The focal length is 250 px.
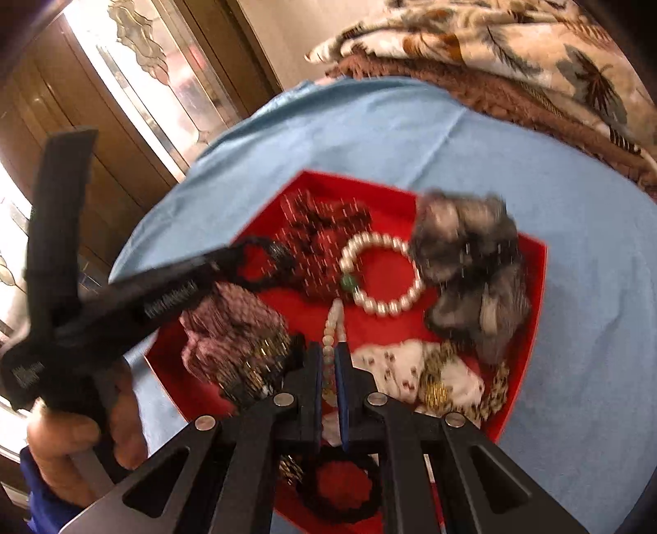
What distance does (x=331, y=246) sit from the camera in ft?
0.59

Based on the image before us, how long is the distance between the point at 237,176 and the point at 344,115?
21.9 centimetres

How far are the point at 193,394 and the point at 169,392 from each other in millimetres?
31

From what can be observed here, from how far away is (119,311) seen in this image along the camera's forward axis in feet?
0.22

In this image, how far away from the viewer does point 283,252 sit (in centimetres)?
18.3

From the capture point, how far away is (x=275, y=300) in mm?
199

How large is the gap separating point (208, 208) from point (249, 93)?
2.591 ft

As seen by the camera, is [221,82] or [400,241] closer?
[400,241]

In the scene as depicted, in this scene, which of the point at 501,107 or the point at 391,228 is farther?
the point at 501,107

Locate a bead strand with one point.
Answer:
[333,325]

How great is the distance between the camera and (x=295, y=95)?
474 mm

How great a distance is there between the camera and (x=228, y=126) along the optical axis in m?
0.78

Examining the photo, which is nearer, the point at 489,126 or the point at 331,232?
the point at 331,232

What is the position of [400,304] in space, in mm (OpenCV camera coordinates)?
(52, 14, 166)

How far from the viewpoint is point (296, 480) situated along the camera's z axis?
0.376 ft

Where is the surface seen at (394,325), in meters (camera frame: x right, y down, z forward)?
(0.047, 0.028, 0.163)

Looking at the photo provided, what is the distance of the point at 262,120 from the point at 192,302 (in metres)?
0.49

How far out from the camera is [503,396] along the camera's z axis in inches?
3.90
